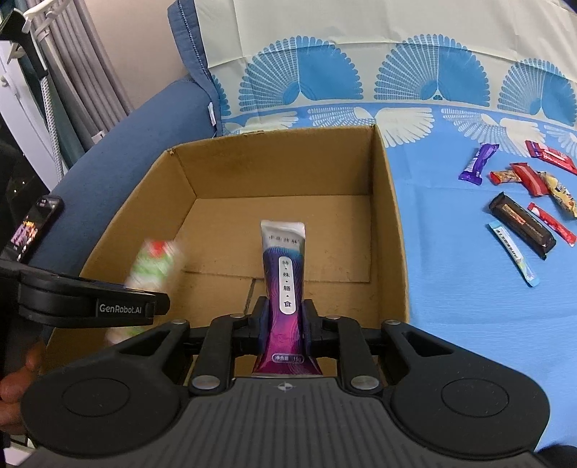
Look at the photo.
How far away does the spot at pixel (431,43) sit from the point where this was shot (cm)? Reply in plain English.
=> It's 38.3 centimetres away.
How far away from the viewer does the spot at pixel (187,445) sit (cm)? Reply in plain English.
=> 3.6 centimetres, roughly.
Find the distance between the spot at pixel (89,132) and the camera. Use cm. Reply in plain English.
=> I'd estimate 62.0 centimetres.
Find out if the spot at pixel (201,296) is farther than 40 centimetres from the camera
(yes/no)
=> no
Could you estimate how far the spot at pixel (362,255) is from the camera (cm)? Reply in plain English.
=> 28.5 centimetres.
